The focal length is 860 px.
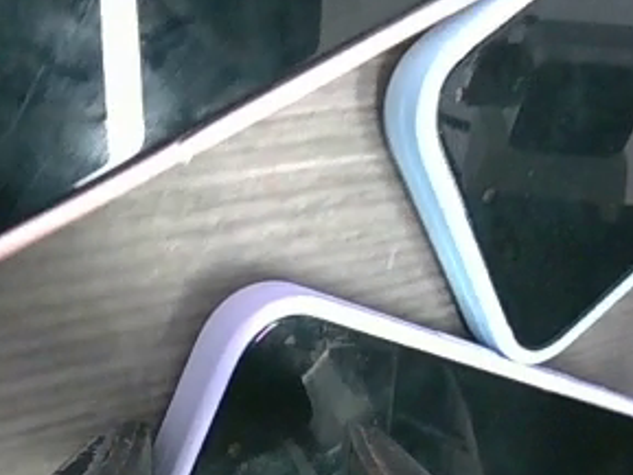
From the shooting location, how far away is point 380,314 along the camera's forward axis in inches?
6.30

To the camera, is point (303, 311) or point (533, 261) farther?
point (533, 261)

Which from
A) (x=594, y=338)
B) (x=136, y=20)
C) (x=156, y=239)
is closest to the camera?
(x=136, y=20)

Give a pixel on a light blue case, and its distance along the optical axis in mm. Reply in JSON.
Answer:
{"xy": [434, 182], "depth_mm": 156}

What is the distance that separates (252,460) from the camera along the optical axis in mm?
150

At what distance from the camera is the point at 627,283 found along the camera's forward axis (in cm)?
19.1

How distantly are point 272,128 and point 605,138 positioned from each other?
7.0cm

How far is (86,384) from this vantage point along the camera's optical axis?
14.1 cm

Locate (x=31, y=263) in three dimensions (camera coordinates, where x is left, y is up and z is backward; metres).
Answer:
(0.044, -0.004, -0.131)

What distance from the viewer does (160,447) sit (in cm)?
14.7

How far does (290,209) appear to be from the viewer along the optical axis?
0.154 meters

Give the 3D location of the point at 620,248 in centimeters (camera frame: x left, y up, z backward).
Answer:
(-6.4, -0.3, -18.7)

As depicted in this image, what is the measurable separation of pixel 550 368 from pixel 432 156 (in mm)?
77

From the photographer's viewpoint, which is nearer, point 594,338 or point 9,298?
point 9,298

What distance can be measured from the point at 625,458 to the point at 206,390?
12.0 centimetres

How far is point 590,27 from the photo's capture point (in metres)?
0.166

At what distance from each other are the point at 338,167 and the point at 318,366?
3.6 cm

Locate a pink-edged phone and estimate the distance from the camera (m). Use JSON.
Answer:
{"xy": [1, 5], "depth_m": 0.110}

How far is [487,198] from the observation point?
163mm
